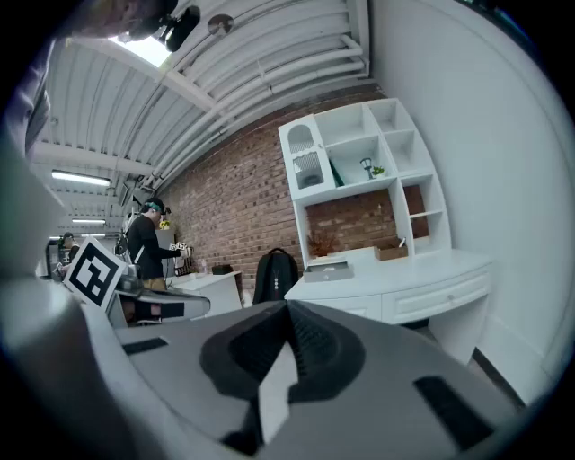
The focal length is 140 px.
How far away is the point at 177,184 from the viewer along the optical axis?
202.5cm

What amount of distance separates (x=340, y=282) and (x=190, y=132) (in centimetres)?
242.0

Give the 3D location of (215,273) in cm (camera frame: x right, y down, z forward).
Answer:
(-83.7, 49.0, 140.5)

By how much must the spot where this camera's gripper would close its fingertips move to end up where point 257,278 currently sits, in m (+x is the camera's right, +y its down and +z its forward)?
(-0.220, 0.293, 0.843)

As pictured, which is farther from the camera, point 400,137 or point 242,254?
point 242,254

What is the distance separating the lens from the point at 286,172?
1271 mm

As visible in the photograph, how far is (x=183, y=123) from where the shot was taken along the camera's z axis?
1.310m

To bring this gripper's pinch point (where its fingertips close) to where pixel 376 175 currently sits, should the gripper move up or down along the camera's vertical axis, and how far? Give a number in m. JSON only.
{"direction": "up", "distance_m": 0.425}

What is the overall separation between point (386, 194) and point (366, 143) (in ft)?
1.465

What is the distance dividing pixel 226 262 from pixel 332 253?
3.987ft

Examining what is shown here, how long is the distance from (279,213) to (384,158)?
972 mm

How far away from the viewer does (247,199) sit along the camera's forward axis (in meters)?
1.424

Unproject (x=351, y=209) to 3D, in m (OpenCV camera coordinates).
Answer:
(0.529, -0.176, 1.065)

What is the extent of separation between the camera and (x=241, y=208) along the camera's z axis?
1.453 m

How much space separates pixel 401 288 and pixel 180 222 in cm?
274.9

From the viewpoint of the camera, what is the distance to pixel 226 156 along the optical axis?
1.561 m

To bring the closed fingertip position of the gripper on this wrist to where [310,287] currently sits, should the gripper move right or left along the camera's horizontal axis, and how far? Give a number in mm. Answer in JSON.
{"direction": "right", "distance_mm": 114}

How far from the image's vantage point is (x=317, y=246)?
94.4 cm

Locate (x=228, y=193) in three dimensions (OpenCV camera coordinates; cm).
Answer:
(-71.8, -44.8, 152.2)

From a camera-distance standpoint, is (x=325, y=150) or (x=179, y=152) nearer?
(x=325, y=150)

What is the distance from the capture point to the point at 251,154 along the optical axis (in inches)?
55.94

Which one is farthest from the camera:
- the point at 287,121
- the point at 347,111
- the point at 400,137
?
the point at 287,121

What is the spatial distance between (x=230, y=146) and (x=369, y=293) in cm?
205.4

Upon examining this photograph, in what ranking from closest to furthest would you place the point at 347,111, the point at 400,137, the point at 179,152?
the point at 400,137 < the point at 347,111 < the point at 179,152

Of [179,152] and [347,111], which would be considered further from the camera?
[179,152]

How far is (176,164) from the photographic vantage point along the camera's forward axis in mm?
1854

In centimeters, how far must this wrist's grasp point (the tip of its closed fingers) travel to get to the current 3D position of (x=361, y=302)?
49.4
